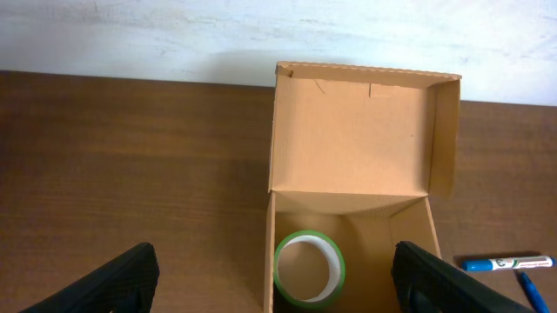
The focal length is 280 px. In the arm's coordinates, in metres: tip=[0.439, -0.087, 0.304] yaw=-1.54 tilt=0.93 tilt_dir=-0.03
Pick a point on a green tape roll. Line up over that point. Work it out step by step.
Green tape roll: at (312, 237)
Where the gripper would land: (258, 288)
Gap right in the picture: about 0.066 m
Gap up in the picture: about 0.060 m
Picture right, in the arm's axes = (cos(yaw), sin(yaw)) = (cos(-1.54), sin(-1.54)) = (0.031, -1.000)
Picture up, in the arm's axes = (-sin(yaw), cos(yaw)) = (1.000, 0.031)
Move = gap right * picture right + gap up * picture up = 0.066 * (0.031, -1.000) + 0.060 * (1.000, 0.031) = (0.062, -0.064) m
Target = tip + move = (0.439, -0.087) + (0.062, -0.064) = (0.501, -0.151) m
Length of the move = sqrt(0.062^2 + (-0.064)^2) = 0.089 m
Already lined up (within 0.02 m)? 0.089 >= 0.02, so no
